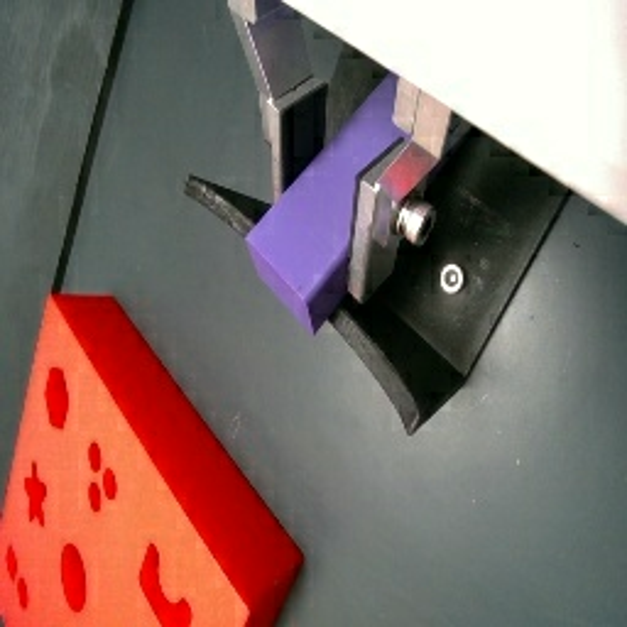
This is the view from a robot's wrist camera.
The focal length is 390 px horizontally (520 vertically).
Compute the depth of the surface at (x=601, y=358) in camera coordinates. Answer in cm. No need to be exact. Number only.
15
Measure the straight-line distance from the surface at (x=601, y=358) to the surface at (x=224, y=280). Answer in cm. No need to be exact. Number only.
20
In this picture, how far from the camera is the surface at (x=35, y=91), in cm? No need to be exact. Number only.
31
How far is the surface at (x=162, y=412) beyond the surface at (x=378, y=491) as seen from the camera, in cm? No need to be exact. Number only.
5
Out of the surface at (x=224, y=280) and the surface at (x=527, y=586), which one is the farther away?
surface at (x=224, y=280)
Compute the depth of the surface at (x=285, y=412) in camera coordinates. Answer in cm. No need to be exact. Number only.
23
Measure the straight-line distance from the surface at (x=285, y=412) to the surface at (x=378, y=491). Answer in cm. No need to be exact. Number only.
6
Length of the straight line joining the surface at (x=527, y=586) and the surface at (x=35, y=91), in cm? No need to be exact. Number only.
42
